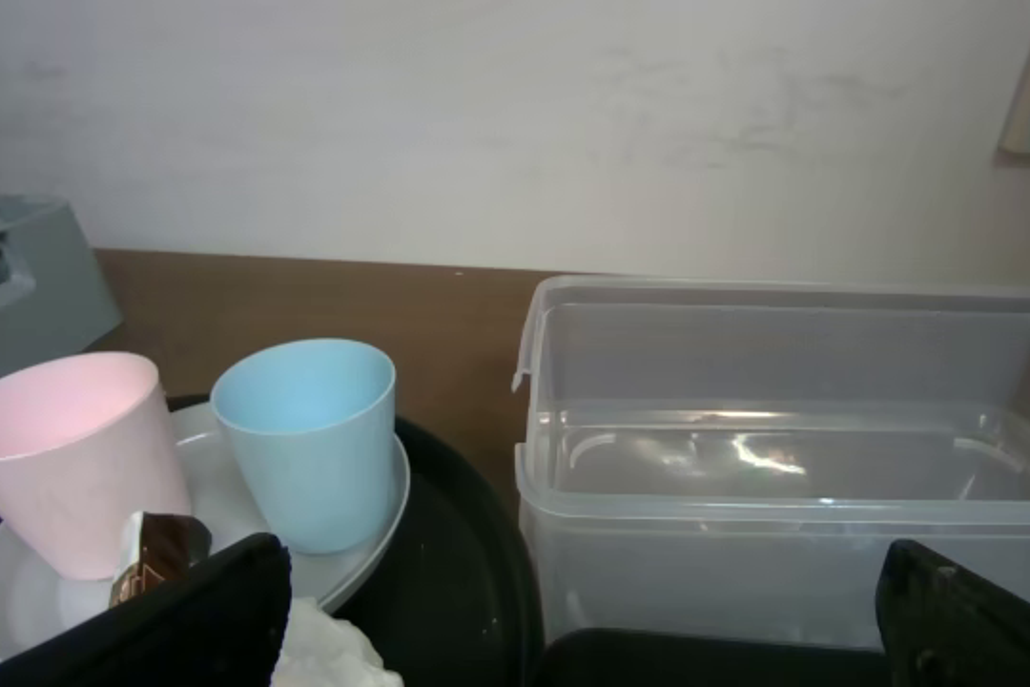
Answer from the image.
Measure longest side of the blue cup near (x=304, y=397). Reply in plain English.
The estimate for the length of the blue cup near (x=304, y=397) is 0.099 meters.
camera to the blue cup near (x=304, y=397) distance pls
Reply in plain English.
The camera is separated from the blue cup near (x=304, y=397) by 0.299 meters.
